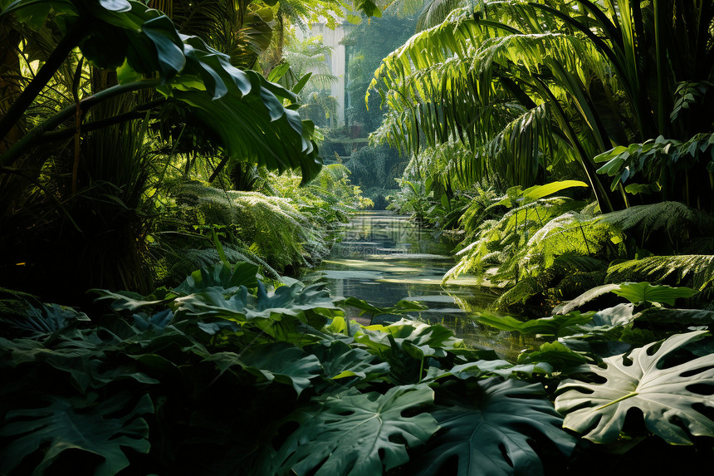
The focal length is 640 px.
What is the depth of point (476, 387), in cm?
218.5
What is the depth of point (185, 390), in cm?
218.0
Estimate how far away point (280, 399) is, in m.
2.180
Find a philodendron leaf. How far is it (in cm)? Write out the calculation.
Location: (359, 433)
Edge pixels: (277, 459), (430, 414)
Apparent size = √((430 − 277)² + (459 − 414)²) = 159 px
Real size ≈ 48.7 cm
Distance from the camera = focal length × real size / apparent size = 640 × 48.7 / 159 = 196.0 cm
